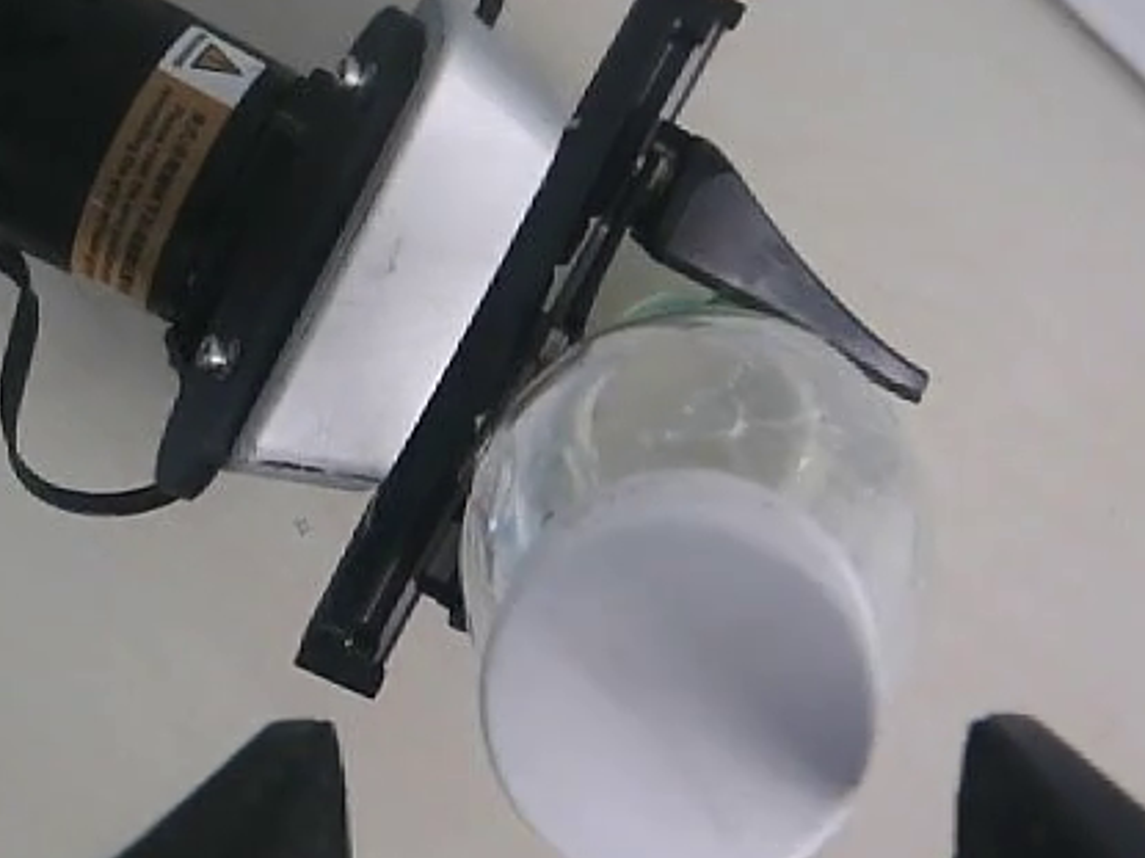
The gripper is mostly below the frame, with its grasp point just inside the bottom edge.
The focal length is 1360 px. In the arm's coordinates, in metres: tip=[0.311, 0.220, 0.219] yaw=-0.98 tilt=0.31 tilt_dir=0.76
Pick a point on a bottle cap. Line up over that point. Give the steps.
Bottle cap: pixel (685, 693)
Where the gripper would land: (663, 761)
Offset right in the image: about 0.002 m
Offset up in the image: about 0.007 m
Image right, in the arm's axes = (cos(yaw), sin(yaw)) = (cos(-0.98), sin(-0.98)) = (0.557, -0.830)
Image up, in the arm's axes = (-sin(yaw), cos(yaw)) = (0.830, 0.557)
Move = offset right * image right + offset up * image up = 0.002 * (0.557, -0.830) + 0.007 * (0.830, 0.557) = (0.007, 0.002) m
Target = tip + move = (0.311, 0.220) + (0.007, 0.002) = (0.318, 0.222) m
Length of the move = sqrt(0.007^2 + 0.002^2) = 0.007 m
Already lined up (within 0.02 m)? 0.007 < 0.02, so yes
